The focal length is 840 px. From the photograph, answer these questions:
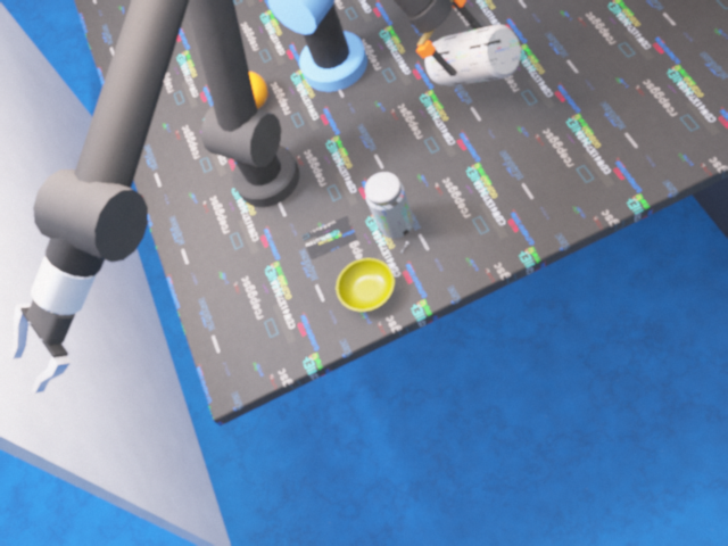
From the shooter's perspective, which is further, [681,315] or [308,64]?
[681,315]

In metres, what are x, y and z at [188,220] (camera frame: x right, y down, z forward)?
(-0.319, -0.096, 1.526)

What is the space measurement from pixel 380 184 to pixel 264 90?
0.391 metres

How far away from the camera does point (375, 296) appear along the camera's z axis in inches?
53.48

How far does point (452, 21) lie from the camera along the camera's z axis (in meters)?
1.609

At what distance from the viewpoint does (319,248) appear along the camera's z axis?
1.431 metres

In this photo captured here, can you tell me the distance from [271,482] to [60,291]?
979mm

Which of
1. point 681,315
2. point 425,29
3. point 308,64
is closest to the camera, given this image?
point 425,29

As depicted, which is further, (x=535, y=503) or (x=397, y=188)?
(x=535, y=503)

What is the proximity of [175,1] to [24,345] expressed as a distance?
1.639ft

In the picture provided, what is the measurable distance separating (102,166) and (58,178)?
0.181 ft

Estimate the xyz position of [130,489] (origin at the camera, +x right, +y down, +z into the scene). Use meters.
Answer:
(-0.401, 0.372, 1.441)

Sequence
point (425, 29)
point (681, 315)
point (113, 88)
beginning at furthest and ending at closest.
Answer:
point (681, 315) > point (425, 29) > point (113, 88)

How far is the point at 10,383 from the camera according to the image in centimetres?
120.0

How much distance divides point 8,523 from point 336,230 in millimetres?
1172

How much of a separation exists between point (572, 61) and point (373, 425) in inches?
35.26

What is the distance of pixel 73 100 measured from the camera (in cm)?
239.5

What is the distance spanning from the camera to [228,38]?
124.6 cm

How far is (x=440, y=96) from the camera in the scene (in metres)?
1.528

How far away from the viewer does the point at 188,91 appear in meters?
1.681

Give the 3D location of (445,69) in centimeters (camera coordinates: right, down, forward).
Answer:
(13.0, -32.5, 134.6)

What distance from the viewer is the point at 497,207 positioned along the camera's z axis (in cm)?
139.0

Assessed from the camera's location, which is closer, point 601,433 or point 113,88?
point 113,88
